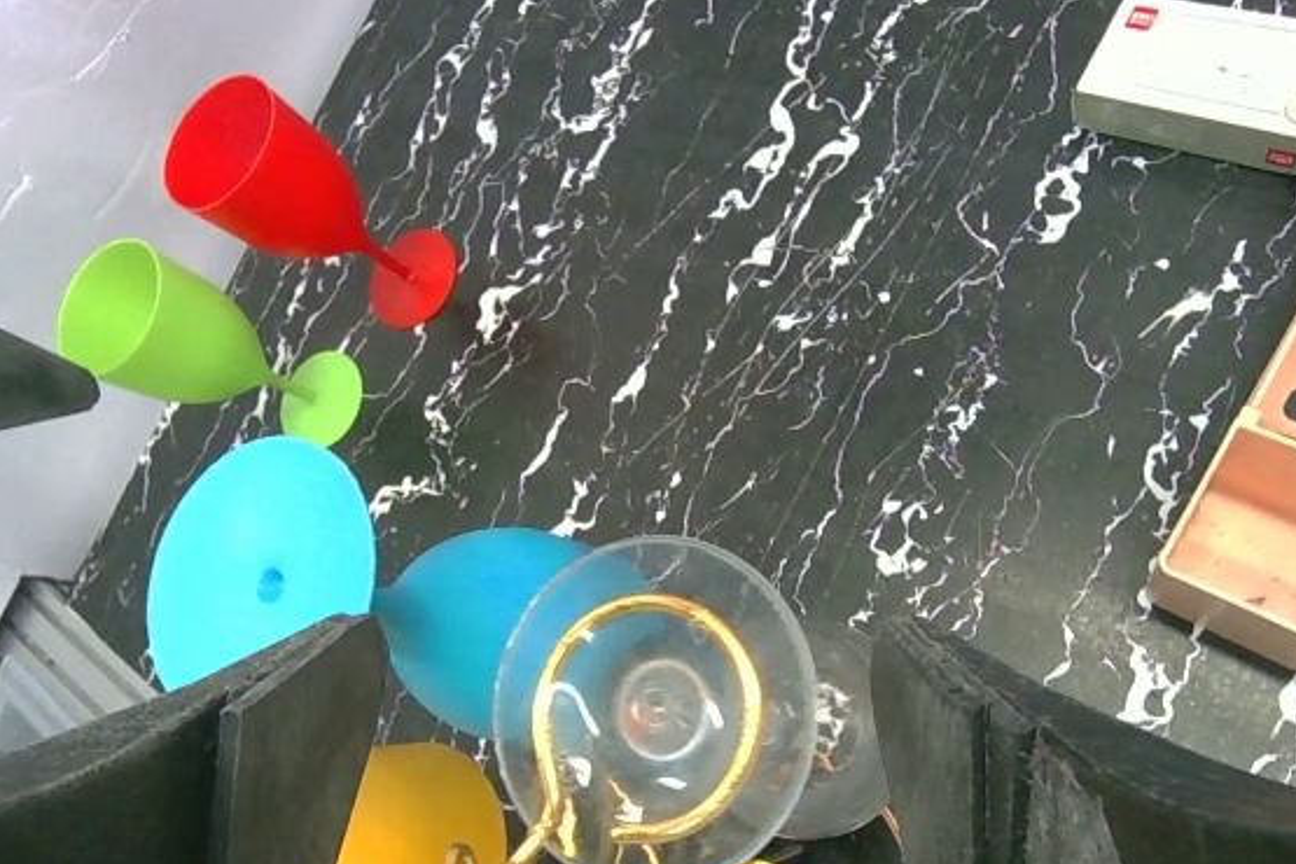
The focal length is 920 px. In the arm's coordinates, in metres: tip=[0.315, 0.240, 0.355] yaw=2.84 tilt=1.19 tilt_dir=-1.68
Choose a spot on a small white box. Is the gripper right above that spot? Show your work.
Small white box: at (1224, 85)
Spot straight below the gripper: (702, 656)
Gap right in the image ≈ 0.158 m
Gap up in the image ≈ 0.282 m
Image right, in the arm's axes = (cos(yaw), sin(yaw)) = (cos(2.84), sin(2.84)) = (-0.955, 0.297)
Image up, in the arm's axes = (-sin(yaw), cos(yaw)) = (-0.297, -0.955)
Move = gap right * image right + gap up * image up = 0.158 * (-0.955, 0.297) + 0.282 * (-0.297, -0.955) = (-0.235, -0.222) m
Target = tip + move = (0.315, 0.240) + (-0.235, -0.222) = (0.080, 0.018) m
Distance to move = sqrt((-0.235)^2 + (-0.222)^2) = 0.323 m
Lined up (within 0.02 m)? 0.323 >= 0.02, so no
